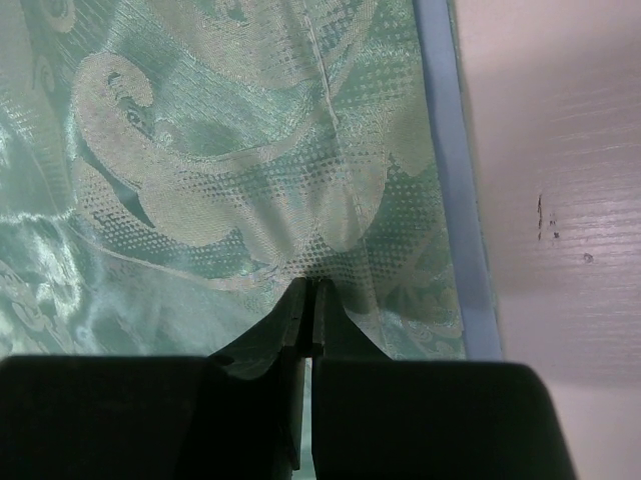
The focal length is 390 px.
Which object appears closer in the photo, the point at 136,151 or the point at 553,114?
the point at 553,114

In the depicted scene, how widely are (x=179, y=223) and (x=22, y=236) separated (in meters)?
0.096

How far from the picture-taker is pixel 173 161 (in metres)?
0.133

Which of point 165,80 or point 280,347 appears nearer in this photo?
point 280,347

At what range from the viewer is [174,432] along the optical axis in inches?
1.22

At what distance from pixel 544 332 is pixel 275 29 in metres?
0.122

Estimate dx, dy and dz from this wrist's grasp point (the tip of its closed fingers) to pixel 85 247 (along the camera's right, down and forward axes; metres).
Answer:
(-0.099, -0.015, 0.019)

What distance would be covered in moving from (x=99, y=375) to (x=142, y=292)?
0.151 metres

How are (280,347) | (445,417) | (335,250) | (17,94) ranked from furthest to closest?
(17,94), (335,250), (280,347), (445,417)

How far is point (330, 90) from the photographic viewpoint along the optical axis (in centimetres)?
10.6

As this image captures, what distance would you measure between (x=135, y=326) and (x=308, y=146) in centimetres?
12.8

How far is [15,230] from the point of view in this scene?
0.180 meters

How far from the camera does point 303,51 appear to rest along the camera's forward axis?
10.4 centimetres

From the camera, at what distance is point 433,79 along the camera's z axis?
9.7 centimetres

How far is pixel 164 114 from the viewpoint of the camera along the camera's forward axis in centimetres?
13.0

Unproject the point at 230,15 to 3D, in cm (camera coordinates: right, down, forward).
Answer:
(-2.8, -6.3, 11.0)

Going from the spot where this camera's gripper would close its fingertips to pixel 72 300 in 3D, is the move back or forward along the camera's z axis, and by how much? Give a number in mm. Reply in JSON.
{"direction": "forward", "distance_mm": 40}

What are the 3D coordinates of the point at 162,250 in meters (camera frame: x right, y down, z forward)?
(-0.065, 0.005, 0.153)

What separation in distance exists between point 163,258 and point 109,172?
0.124 ft

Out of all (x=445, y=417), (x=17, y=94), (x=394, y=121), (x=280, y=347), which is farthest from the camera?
(x=17, y=94)

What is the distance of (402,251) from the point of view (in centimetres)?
12.2

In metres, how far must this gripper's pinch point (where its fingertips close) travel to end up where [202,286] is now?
0.045

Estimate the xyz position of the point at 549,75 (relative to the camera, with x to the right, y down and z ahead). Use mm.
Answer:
(52, -38, 91)

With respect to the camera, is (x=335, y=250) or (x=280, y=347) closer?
(x=280, y=347)

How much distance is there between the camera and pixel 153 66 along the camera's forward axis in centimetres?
12.4

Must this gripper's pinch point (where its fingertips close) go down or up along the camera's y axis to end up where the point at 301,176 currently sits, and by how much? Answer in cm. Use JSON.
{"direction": "up", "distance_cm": 3.7}

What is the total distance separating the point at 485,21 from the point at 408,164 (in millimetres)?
38
